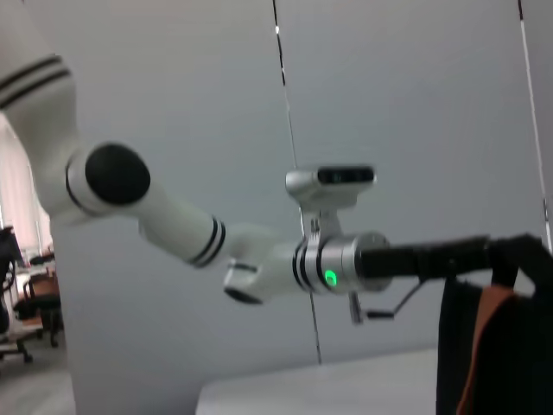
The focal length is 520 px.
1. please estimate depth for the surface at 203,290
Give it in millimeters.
848 millimeters
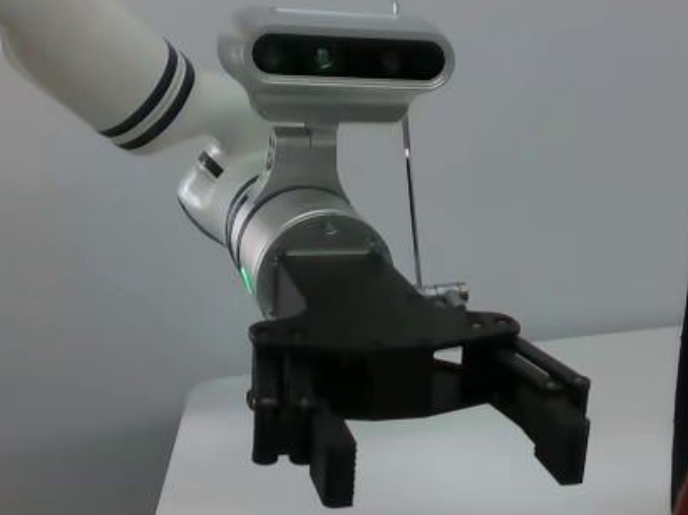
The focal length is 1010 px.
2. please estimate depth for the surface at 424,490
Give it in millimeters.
568 millimeters
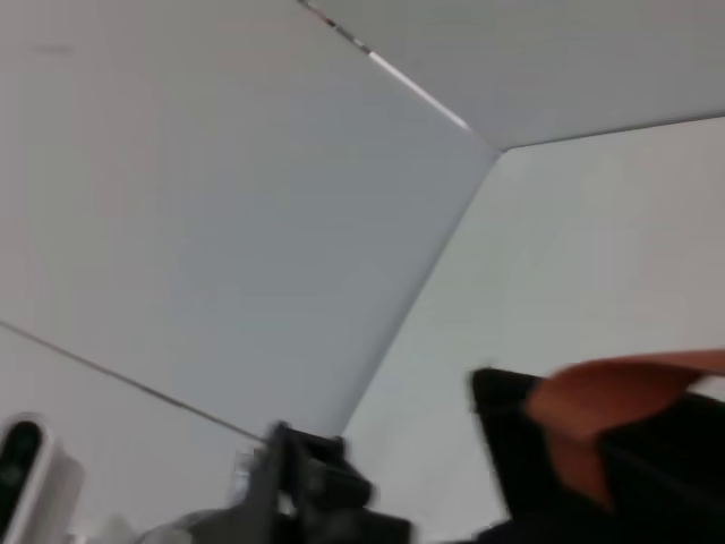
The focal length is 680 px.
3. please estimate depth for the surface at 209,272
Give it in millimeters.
676 millimeters
